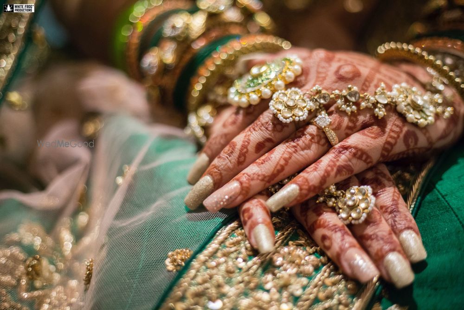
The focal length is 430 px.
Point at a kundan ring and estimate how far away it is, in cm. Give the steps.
Pixel: (349, 202)
Edges: (318, 197), (373, 206)
Span in pixels = sqrt((373 - 318)^2 + (206 - 197)^2) = 56 px
Real span ≈ 2.4 cm
Depth = focal length * real span / span in pixels = 430 * 2.4 / 56 = 18.4 cm
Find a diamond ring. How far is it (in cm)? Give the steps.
Pixel: (325, 126)
Edges: (318, 111), (335, 144)
Span in pixels = sqrt((335 - 318)^2 + (144 - 111)^2) = 37 px
Real span ≈ 1.7 cm
Depth = focal length * real span / span in pixels = 430 * 1.7 / 37 = 19.8 cm
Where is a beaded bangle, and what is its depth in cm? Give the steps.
Pixel: (219, 69)
Edges: (185, 131), (258, 34)
Span in pixels = sqrt((258 - 185)^2 + (131 - 34)^2) = 121 px
Real span ≈ 7.3 cm
Depth = focal length * real span / span in pixels = 430 * 7.3 / 121 = 25.9 cm
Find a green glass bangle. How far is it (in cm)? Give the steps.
Pixel: (193, 69)
Edges: (174, 106), (232, 34)
Span in pixels = sqrt((232 - 174)^2 + (106 - 34)^2) = 92 px
Real span ≈ 6.0 cm
Depth = focal length * real span / span in pixels = 430 * 6.0 / 92 = 28.0 cm
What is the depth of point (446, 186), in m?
0.198
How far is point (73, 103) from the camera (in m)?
0.304
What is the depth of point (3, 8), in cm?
26.2
